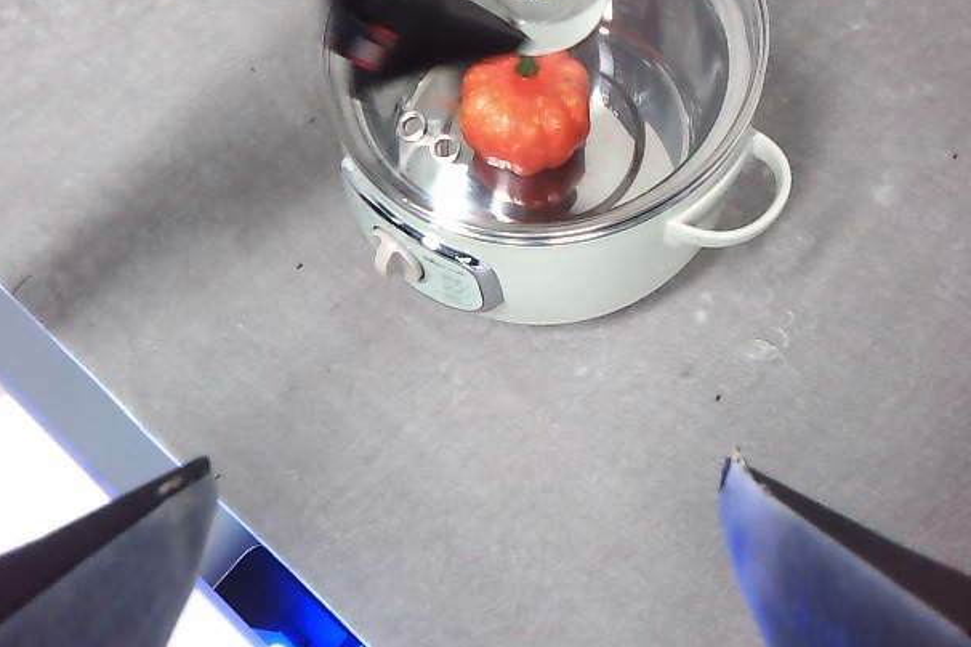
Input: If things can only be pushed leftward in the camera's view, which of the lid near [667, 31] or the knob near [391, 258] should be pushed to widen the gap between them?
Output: the knob
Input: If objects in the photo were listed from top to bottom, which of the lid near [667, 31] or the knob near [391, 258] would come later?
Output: the knob
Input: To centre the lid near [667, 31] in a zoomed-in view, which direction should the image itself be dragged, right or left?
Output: left
